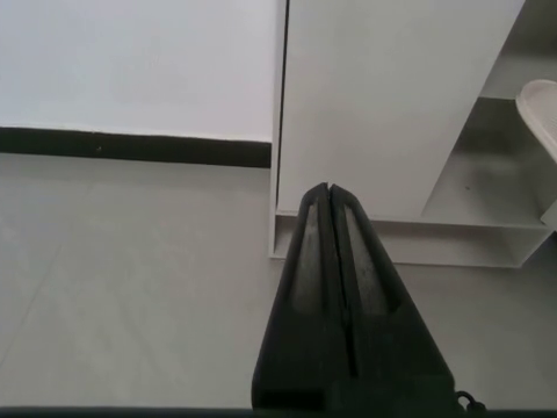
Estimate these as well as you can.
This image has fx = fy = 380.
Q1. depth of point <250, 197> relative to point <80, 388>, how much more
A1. The extra depth of point <250, 197> over point <80, 388> is 21.1 cm.

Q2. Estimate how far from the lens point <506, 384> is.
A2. The camera's distance to point <506, 384> comes out to 56.6 cm.

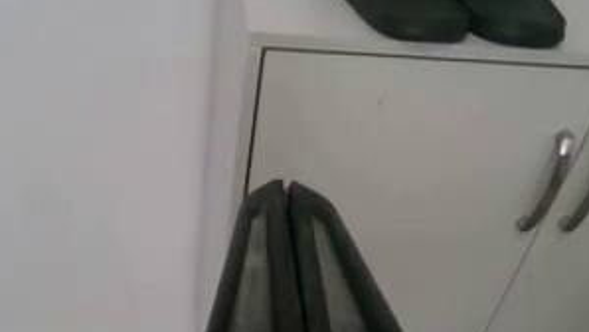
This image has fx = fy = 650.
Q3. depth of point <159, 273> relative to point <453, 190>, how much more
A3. The extra depth of point <159, 273> over point <453, 190> is 34.7 cm.

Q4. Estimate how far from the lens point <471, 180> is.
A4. The camera's distance to point <471, 180> comes out to 46.9 cm.

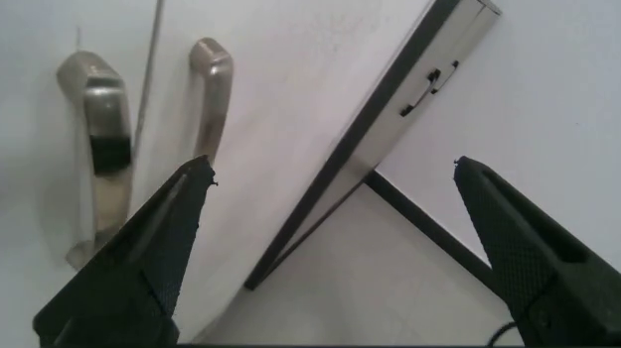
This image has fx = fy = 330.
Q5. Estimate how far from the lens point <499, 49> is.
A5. The camera's distance to point <499, 49> comes out to 81.3 cm.

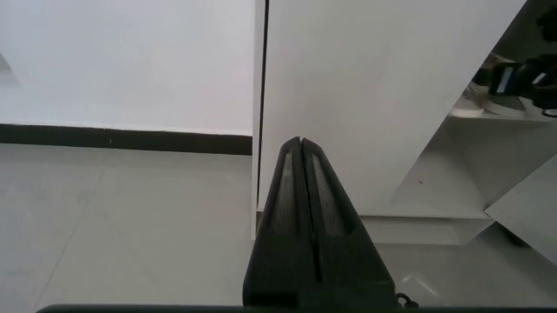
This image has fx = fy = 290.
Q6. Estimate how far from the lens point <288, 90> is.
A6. The camera's distance to point <288, 90> comes out to 30.3 cm.

